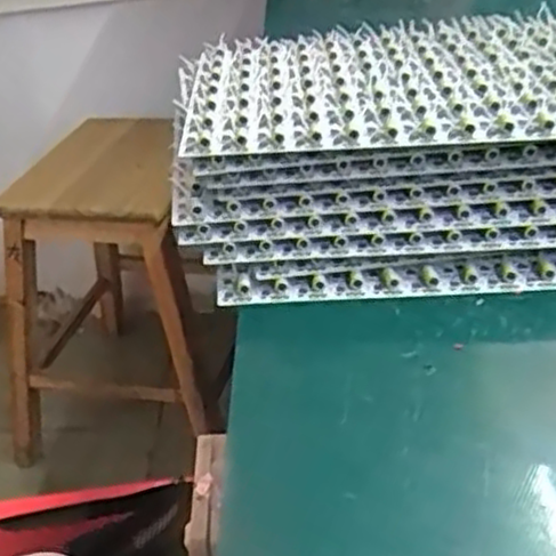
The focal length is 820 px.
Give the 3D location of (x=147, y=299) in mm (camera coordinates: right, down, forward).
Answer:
(-273, 47, 1698)

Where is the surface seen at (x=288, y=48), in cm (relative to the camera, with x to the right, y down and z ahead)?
(0.6, -18.0, 66.8)

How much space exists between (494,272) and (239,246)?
153 millimetres

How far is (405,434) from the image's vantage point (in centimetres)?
39.3

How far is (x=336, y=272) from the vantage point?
50.6 cm

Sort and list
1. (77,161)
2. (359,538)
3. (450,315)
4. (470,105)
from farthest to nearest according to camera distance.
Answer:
(77,161) → (470,105) → (450,315) → (359,538)

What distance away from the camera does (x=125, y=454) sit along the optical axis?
1423 millimetres

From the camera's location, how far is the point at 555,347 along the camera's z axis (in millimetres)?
452

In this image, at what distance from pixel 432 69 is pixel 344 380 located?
282 millimetres

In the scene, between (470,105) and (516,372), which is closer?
(516,372)

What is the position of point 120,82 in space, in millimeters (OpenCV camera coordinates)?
(-291, -356, 1508)

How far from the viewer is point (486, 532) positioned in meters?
0.342

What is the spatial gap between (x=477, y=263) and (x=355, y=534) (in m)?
0.221

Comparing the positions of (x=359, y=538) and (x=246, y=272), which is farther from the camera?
(x=246, y=272)

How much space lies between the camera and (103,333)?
175.1cm

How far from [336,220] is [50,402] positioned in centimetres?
108.7

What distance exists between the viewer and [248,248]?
0.507m

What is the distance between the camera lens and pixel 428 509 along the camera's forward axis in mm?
355

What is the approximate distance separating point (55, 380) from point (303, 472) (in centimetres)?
99.0

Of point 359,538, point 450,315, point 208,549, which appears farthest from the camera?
point 450,315

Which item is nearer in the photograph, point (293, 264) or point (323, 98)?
point (293, 264)

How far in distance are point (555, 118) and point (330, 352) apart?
204mm

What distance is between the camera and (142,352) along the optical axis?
5.630 feet
